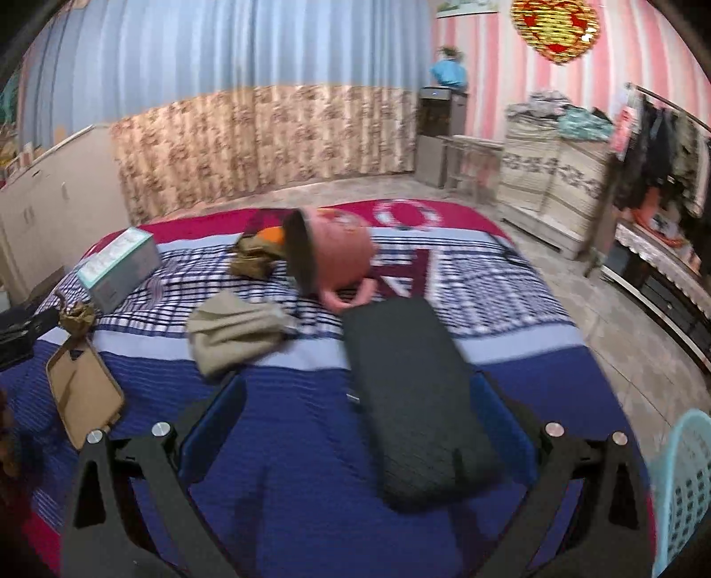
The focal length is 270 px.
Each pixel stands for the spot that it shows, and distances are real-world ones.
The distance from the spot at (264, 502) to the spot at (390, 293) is 0.2 m.
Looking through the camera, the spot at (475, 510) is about 0.1 m away.
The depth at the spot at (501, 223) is 1.8 m.
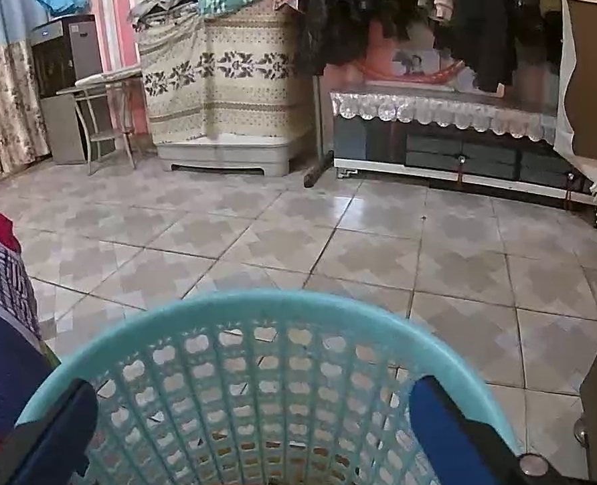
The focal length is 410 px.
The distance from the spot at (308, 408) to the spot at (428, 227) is 1.3 m.
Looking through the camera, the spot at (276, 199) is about 1.7 m away.
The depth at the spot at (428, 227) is 1.5 m.
